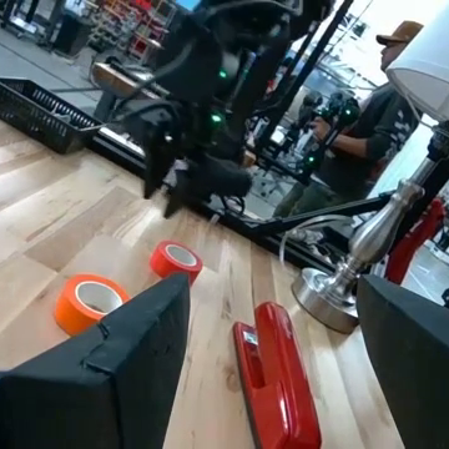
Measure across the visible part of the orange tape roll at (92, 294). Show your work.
Physical size ≈ 5.9 cm
Edges: (56, 320), (111, 280)
Size in the image = √((111 - 56)² + (320 - 280)²) = 68 px
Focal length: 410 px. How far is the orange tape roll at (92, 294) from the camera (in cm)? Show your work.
Depth = focal length · physical size / size in the image = 410 · 5.9 / 68 = 35.6 cm
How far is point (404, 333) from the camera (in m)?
0.08
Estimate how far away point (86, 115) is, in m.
0.71
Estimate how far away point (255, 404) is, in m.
0.37
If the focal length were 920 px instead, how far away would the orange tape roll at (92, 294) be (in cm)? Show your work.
Depth = focal length · physical size / size in the image = 920 · 5.9 / 68 = 79.8 cm
